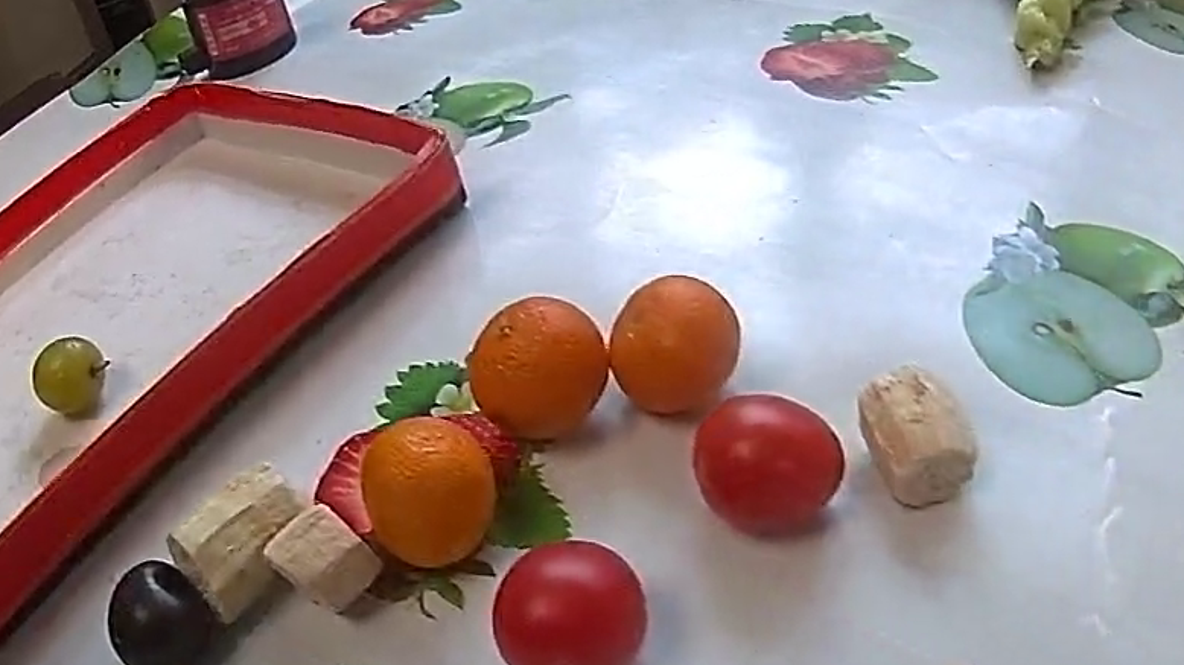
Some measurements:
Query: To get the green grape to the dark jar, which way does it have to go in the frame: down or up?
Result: Up
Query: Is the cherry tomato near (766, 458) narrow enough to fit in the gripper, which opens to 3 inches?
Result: Yes
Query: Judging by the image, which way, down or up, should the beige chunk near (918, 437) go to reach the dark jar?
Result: Up
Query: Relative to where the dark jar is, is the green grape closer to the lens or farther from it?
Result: Closer
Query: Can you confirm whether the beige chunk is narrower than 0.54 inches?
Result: No
